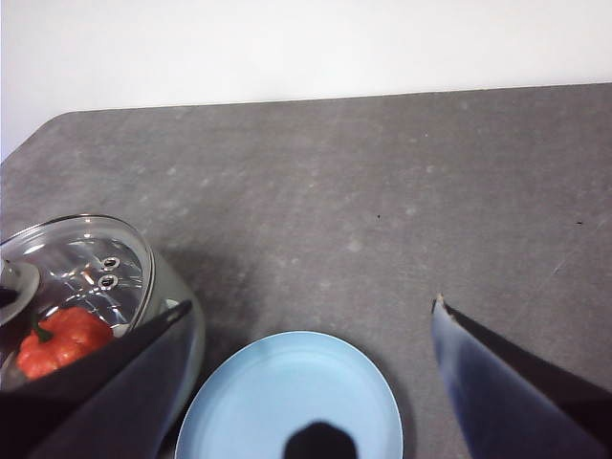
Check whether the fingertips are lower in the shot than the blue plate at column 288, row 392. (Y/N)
N.
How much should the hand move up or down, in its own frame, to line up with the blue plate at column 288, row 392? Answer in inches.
Move the gripper 9.0 inches down.
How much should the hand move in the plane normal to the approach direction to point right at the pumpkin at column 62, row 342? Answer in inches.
You'd move 8.8 inches to the left and 6.4 inches down.
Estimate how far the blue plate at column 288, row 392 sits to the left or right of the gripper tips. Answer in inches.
0.9 inches to the left or so.
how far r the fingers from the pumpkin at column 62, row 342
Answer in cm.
I'd put it at 34.5 centimeters.
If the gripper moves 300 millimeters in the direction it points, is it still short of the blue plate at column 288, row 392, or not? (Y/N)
N
